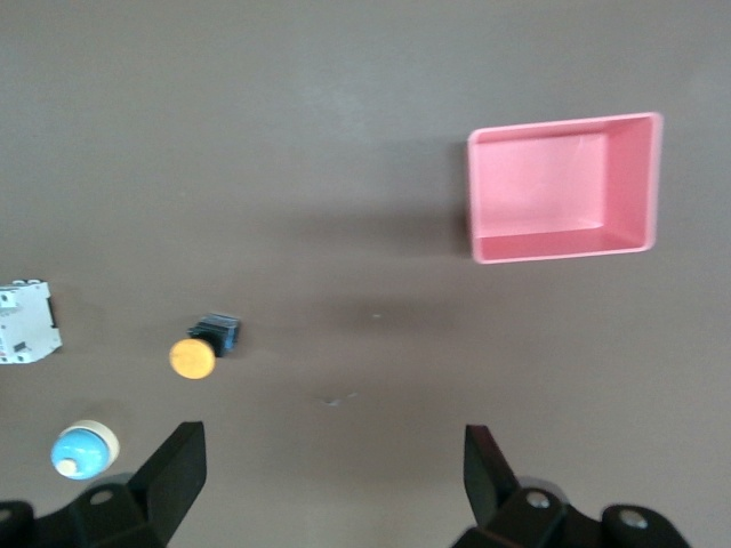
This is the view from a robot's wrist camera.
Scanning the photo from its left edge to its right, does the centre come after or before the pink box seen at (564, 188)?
before

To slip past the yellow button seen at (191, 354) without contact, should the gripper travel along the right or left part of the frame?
right

